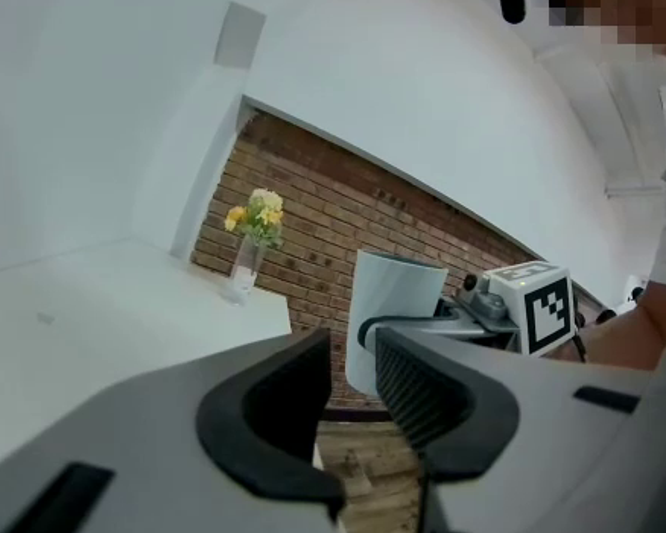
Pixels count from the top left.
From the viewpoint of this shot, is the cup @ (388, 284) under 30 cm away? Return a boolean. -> true
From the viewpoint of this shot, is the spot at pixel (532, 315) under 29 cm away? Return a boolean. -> true
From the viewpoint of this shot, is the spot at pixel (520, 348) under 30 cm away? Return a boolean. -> true
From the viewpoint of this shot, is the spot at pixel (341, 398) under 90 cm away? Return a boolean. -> false
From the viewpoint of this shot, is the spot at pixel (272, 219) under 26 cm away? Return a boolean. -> false
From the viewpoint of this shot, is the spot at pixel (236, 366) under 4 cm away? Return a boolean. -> false
